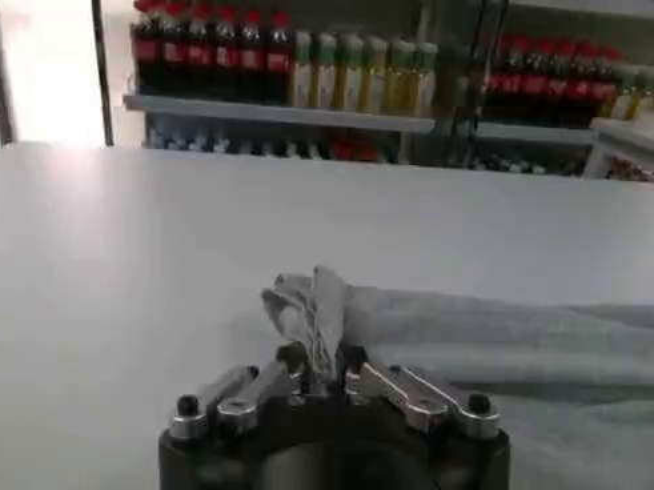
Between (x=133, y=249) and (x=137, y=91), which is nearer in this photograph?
(x=133, y=249)

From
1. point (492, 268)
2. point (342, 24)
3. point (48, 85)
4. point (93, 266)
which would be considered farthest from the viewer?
point (48, 85)

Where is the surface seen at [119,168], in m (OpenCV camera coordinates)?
(-0.192, -0.071, 0.391)

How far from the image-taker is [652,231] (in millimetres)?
408

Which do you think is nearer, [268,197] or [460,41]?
[268,197]

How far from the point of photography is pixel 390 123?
3.918ft

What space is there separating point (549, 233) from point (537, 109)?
3.492ft

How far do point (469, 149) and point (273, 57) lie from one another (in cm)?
58.9

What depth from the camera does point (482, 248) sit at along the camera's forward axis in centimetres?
33.9

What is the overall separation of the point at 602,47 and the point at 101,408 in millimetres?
1553

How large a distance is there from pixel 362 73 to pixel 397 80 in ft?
0.332

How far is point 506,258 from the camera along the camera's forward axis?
328mm

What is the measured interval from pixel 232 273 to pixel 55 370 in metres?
0.110

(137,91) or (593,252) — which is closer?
(593,252)

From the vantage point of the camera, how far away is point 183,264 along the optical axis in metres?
0.267

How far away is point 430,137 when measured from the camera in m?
1.356

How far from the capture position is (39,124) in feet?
5.857

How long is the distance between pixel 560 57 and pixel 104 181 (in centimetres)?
126.8

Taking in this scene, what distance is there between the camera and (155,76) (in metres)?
1.114

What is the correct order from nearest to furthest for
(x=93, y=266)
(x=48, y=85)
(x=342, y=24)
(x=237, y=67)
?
1. (x=93, y=266)
2. (x=237, y=67)
3. (x=342, y=24)
4. (x=48, y=85)

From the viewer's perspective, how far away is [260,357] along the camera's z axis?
20.8 cm

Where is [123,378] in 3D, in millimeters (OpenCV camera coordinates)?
(-88, 58, 183)

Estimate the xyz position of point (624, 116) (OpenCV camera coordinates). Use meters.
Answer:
(0.818, -0.355, 1.279)
